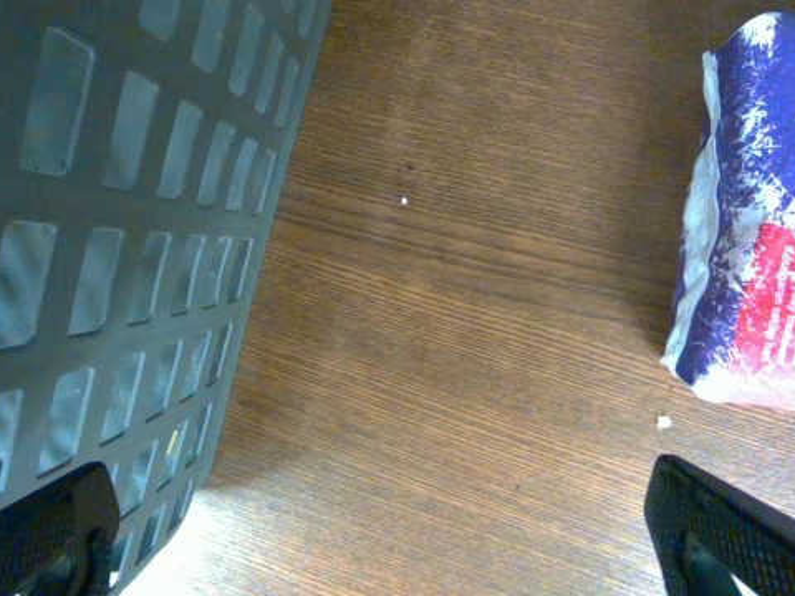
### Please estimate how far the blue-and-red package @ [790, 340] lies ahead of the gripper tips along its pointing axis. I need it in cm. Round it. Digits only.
8

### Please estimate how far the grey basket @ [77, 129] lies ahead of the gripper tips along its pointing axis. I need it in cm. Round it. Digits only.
5

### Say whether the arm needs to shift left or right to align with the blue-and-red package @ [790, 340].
right

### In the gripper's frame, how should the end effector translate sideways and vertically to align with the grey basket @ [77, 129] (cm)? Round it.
6 to the left, 5 up

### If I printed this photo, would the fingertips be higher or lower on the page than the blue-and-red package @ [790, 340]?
lower

